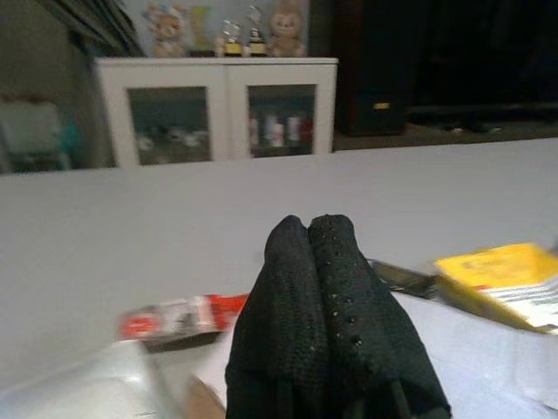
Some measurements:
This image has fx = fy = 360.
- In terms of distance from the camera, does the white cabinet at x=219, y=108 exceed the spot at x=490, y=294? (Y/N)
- Y
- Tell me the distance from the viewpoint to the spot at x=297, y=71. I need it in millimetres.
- 1041 millimetres
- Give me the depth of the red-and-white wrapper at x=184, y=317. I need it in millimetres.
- 273 millimetres
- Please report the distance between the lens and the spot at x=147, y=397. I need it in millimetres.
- 192 millimetres
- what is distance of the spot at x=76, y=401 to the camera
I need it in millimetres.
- 188 millimetres
